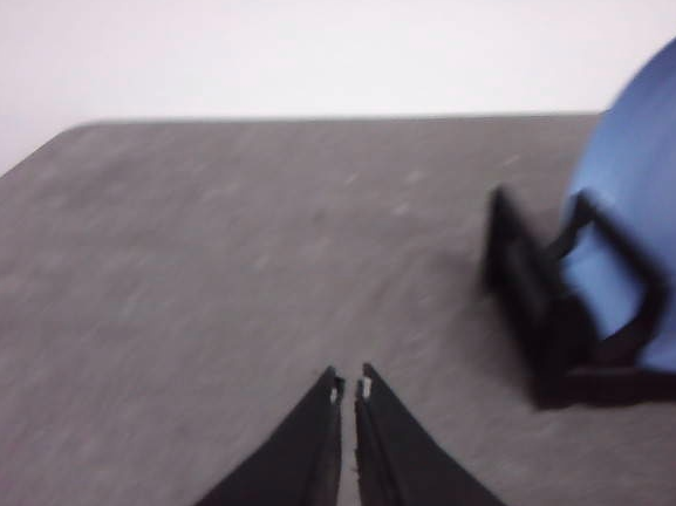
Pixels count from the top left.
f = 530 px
(1) Using depth, how far is the surface at (227,350) from the surface at (527,62)?
Solution: About 542 millimetres
(2) For this image, determine the depth of the surface at (248,438).
Solution: About 281 millimetres
(3) Now find how far the surface at (248,438) is from the surface at (606,141).
Solution: About 305 millimetres
